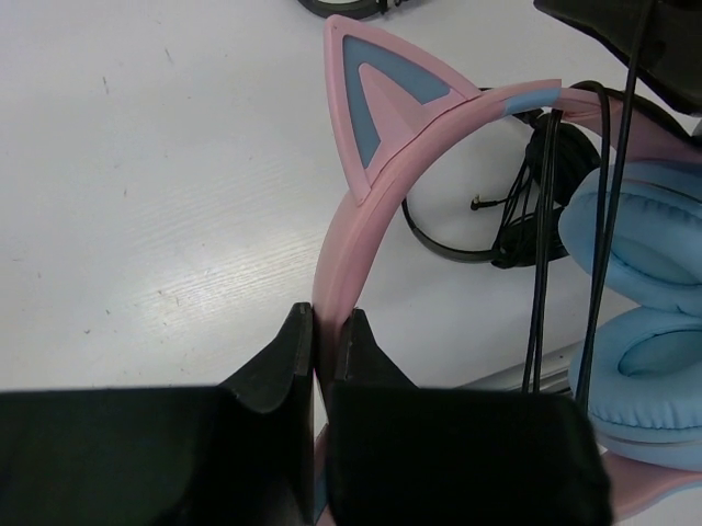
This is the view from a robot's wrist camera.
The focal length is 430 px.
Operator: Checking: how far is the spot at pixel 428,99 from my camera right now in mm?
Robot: 123
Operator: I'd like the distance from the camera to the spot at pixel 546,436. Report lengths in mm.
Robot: 32
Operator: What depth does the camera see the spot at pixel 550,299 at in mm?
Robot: 398
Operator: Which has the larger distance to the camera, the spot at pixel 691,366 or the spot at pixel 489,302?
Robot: spot at pixel 489,302
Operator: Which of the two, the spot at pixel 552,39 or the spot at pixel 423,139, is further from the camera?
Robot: spot at pixel 552,39
